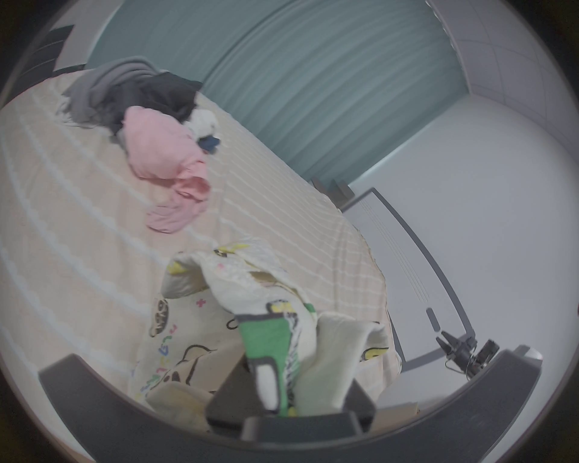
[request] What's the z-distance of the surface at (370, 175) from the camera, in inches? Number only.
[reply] 61.8
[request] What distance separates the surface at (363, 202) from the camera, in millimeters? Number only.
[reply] 1462
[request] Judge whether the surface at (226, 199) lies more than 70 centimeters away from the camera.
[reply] no
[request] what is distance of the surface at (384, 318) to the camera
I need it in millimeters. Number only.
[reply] 655
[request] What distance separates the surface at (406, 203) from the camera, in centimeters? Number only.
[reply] 111.9
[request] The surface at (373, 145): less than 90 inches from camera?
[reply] yes
